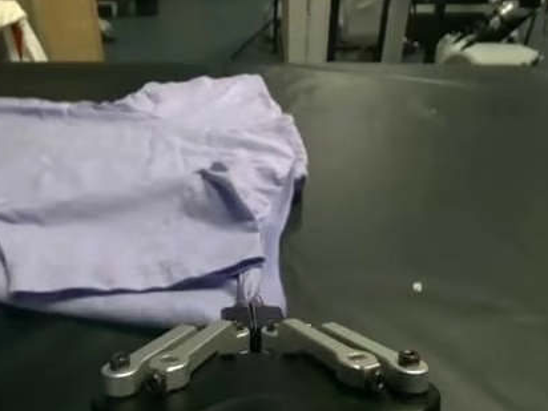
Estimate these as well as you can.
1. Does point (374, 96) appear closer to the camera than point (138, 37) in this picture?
Yep
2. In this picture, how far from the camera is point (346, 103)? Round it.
Approximately 51 cm.
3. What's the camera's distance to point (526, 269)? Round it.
Approximately 29 cm.
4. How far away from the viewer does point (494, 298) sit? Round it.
Roughly 27 cm from the viewpoint.
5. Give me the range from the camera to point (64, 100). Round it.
I'd say 51 cm.
